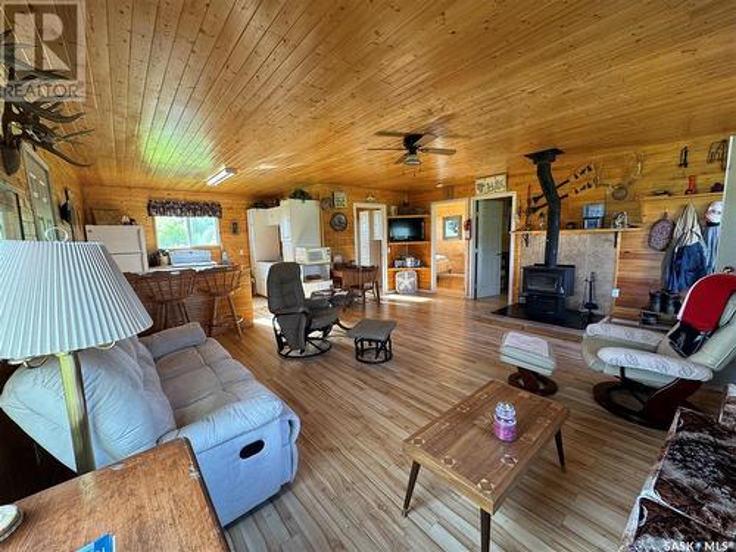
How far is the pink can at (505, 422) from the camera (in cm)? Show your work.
Opposite edges: (505, 401), (505, 442)
Real size ≈ 19.9 cm
Size in pixels = 442 − 401 = 41 px
Focal length ≈ 310 px
Distance = focal length × real size ÷ size in pixels = 310 × 19.9 ÷ 41 = 150.5 cm
